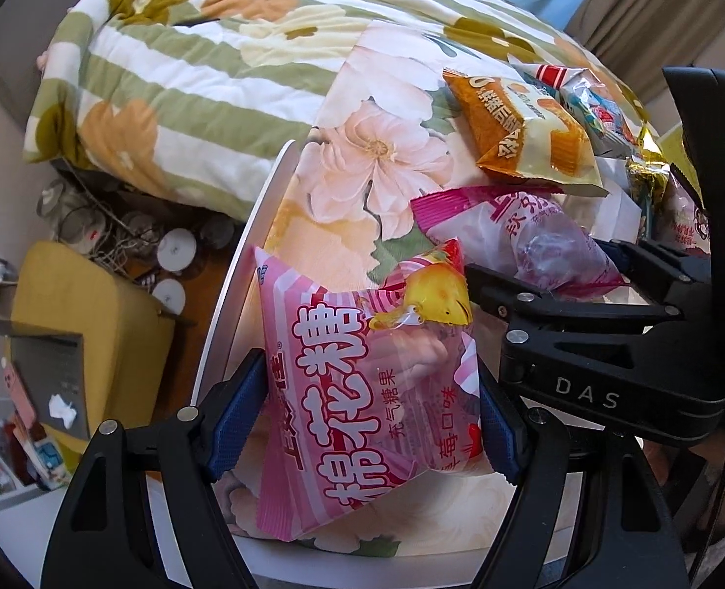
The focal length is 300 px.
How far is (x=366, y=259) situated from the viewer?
158 millimetres

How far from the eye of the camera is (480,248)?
0.146 meters

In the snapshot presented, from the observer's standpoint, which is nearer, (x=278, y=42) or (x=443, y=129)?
(x=443, y=129)

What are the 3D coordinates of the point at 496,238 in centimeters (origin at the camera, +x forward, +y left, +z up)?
(14.2, -6.8, 2.8)

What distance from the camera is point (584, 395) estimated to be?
7.0 cm

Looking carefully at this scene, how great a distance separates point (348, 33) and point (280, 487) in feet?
2.221

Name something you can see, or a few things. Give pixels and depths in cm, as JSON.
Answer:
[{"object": "round table", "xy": [247, 251], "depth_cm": 11.5}, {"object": "puffy pink marshmallow bag", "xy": [365, 399], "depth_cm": 8.5}]

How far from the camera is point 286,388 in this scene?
0.291 ft

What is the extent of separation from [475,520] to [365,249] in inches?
6.78

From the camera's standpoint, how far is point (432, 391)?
0.086 metres

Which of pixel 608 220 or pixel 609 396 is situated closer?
pixel 609 396

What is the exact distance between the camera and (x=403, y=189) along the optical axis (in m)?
0.169

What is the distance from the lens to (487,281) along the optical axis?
0.128m

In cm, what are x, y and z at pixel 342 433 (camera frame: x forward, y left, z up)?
(8.3, 0.6, -4.1)

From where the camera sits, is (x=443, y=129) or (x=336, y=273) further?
(x=443, y=129)

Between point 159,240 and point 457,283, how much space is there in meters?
0.919

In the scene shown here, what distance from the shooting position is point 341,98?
173mm

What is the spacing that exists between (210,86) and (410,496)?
1.963 ft
